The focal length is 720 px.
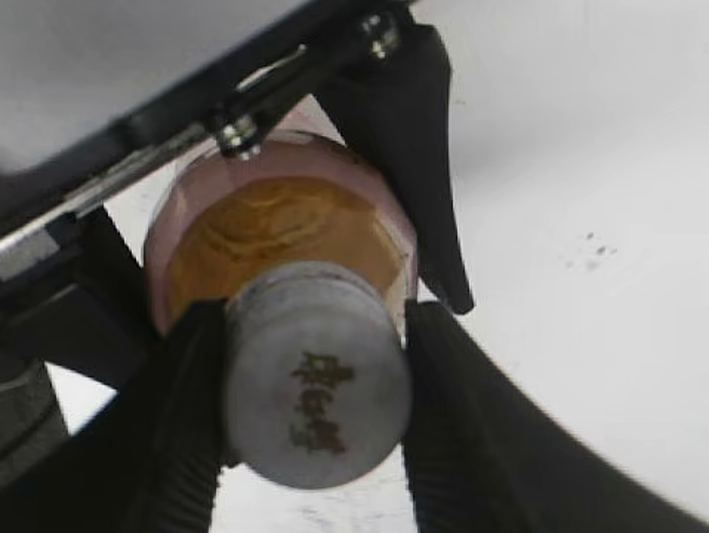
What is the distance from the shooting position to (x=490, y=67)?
318 millimetres

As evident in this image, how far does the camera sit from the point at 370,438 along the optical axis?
10.6cm

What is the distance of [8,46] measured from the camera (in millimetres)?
62

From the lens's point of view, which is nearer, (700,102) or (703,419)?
(700,102)

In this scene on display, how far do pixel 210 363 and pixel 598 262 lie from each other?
0.288m

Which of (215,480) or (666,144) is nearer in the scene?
(215,480)

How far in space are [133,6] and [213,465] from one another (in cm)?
6.6

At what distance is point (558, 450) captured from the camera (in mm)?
80

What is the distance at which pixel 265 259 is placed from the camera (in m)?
0.137

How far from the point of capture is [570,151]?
0.336 meters

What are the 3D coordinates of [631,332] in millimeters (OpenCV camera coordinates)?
(135, 32, 368)

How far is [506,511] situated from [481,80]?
0.275 metres

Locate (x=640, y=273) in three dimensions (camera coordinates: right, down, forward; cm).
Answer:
(13.7, 0.3, 36.0)

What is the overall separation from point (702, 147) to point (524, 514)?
32.5cm

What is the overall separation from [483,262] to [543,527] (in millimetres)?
282

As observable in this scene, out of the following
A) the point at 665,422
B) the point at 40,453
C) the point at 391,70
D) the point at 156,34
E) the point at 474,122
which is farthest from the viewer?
the point at 40,453

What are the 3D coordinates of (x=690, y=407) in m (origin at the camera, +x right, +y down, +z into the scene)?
(0.170, 0.071, 0.386)

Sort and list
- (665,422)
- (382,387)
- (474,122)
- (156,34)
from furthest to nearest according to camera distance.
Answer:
(665,422)
(474,122)
(382,387)
(156,34)

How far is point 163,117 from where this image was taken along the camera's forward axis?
4.51 inches

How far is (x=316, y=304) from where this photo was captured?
104 mm

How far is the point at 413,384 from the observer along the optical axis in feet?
0.352

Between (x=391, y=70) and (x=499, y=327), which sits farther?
(x=499, y=327)

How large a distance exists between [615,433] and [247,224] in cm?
30.1
